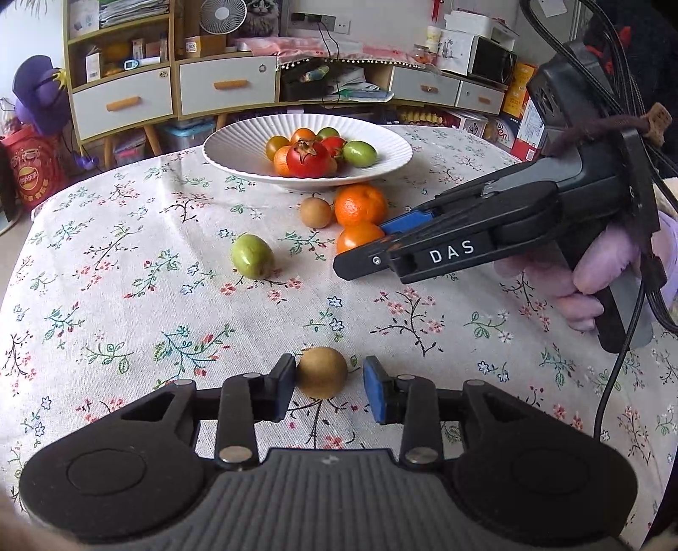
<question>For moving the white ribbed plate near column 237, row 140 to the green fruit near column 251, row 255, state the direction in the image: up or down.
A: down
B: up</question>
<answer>A</answer>
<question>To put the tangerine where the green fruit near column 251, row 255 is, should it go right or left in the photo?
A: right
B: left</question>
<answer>B</answer>
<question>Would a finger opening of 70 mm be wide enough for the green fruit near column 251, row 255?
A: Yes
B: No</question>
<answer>A</answer>
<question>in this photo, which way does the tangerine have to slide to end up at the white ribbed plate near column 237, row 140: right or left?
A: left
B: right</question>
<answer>A</answer>
